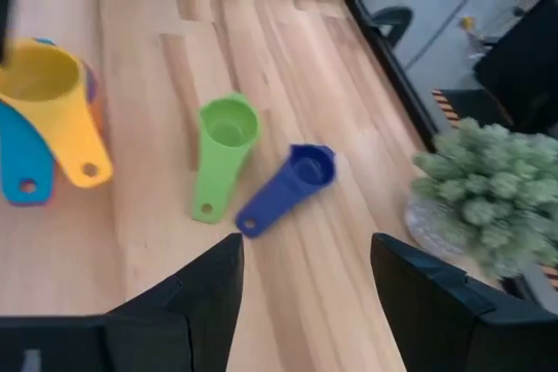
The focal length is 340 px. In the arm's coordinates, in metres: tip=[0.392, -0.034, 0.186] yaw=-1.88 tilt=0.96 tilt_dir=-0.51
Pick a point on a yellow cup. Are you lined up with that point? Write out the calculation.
Yellow cup: pixel (38, 83)
Spot straight below the gripper: (225, 341)
Error right in the image ≈ -0.186 m
Error up in the image ≈ 0.185 m
Image right, in the arm's axes = (cos(yaw), sin(yaw)) = (cos(-1.88), sin(-1.88)) = (-0.304, -0.953)
Image up, in the arm's axes = (-sin(yaw), cos(yaw)) = (0.953, -0.304)
Move = error right · image right + error up · image up = -0.186 · (-0.304, -0.953) + 0.185 · (0.953, -0.304) = (0.233, 0.121) m
New position = tip + move = (0.392, -0.034) + (0.233, 0.121) = (0.625, 0.087) m
Distance to move = √(0.233² + 0.121²) = 0.263 m
Lined up (within 0.02 m)? 0.263 ≥ 0.02, so no
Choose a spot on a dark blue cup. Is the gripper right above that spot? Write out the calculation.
Dark blue cup: pixel (307, 172)
Spot straight below the gripper: (225, 341)
Error right in the image ≈ 0.071 m
Error up in the image ≈ 0.172 m
Image right, in the arm's axes = (cos(yaw), sin(yaw)) = (cos(-1.88), sin(-1.88)) = (-0.304, -0.953)
Image up, in the arm's axes = (-sin(yaw), cos(yaw)) = (0.953, -0.304)
Move = error right · image right + error up · image up = 0.071 · (-0.304, -0.953) + 0.172 · (0.953, -0.304) = (0.142, -0.120) m
New position = tip + move = (0.392, -0.034) + (0.142, -0.120) = (0.534, -0.154) m
Distance to move = √(0.142² + (-0.120)²) = 0.186 m
Lined up (within 0.02 m)? 0.186 ≥ 0.02, so no
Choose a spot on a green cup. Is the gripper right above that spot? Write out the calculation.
Green cup: pixel (228, 122)
Spot straight below the gripper: (225, 341)
Error right in the image ≈ -0.022 m
Error up in the image ≈ 0.202 m
Image right, in the arm's axes = (cos(yaw), sin(yaw)) = (cos(-1.88), sin(-1.88)) = (-0.304, -0.953)
Image up, in the arm's axes = (-sin(yaw), cos(yaw)) = (0.953, -0.304)
Move = error right · image right + error up · image up = -0.022 · (-0.304, -0.953) + 0.202 · (0.953, -0.304) = (0.199, -0.040) m
New position = tip + move = (0.392, -0.034) + (0.199, -0.040) = (0.591, -0.074) m
Distance to move = √(0.199² + (-0.040)²) = 0.203 m
Lined up (within 0.02 m)? 0.203 ≥ 0.02, so no
